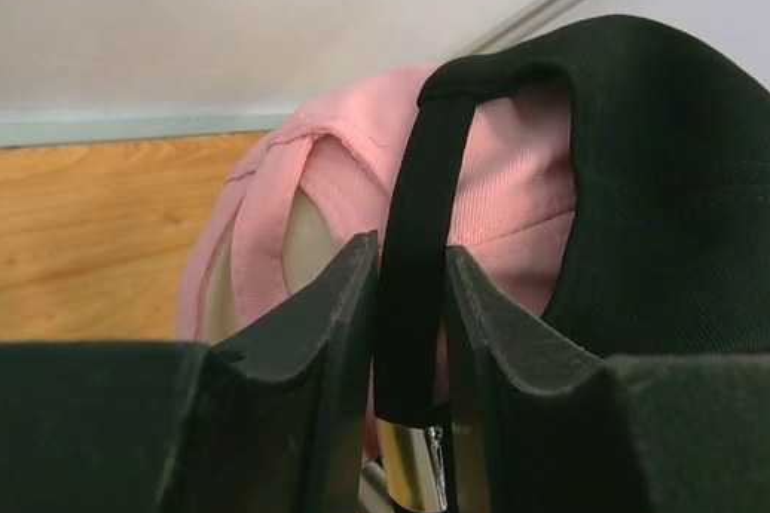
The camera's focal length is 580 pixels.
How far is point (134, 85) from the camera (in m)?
0.55
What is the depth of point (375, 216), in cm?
15.9
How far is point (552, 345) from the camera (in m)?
0.08
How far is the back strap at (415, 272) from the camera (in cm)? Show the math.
True size ≈ 8.5 cm
Edges: (396, 422), (439, 98)
Size in the image = √((439 - 396)² + (422 - 98)²) = 327 px
Depth = focal length · true size / size in the image = 580 · 8.5 / 327 = 15.1 cm
